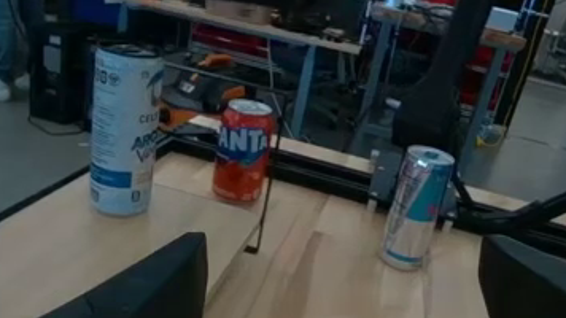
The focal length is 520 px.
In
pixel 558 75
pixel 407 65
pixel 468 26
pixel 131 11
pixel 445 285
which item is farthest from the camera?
pixel 558 75

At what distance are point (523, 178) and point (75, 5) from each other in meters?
3.060

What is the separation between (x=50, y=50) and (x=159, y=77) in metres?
2.769

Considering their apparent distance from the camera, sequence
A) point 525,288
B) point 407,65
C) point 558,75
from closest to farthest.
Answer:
point 525,288
point 407,65
point 558,75

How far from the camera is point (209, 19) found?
280.6cm

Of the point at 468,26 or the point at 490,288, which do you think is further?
the point at 468,26

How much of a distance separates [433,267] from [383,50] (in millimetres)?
2392

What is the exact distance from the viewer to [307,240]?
0.604 m

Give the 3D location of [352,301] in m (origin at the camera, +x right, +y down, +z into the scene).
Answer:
(0.069, 0.142, 0.507)

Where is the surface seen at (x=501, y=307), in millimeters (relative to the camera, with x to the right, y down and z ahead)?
(42, 29, 96)

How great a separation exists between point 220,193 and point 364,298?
0.784ft

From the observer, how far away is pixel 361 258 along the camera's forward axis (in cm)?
59.0

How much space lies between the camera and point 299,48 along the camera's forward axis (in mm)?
3170

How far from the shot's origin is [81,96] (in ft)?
10.075

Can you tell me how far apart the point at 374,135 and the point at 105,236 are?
2.851 m

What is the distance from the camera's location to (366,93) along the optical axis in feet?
9.830

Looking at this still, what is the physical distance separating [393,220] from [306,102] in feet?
8.442

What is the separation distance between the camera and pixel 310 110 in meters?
3.544

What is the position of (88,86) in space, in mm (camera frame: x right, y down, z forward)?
(-1140, -423, 3100)

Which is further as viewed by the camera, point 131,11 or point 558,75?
point 558,75

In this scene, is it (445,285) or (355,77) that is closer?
(445,285)

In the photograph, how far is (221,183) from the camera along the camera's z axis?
657 millimetres

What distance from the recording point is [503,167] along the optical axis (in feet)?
11.246
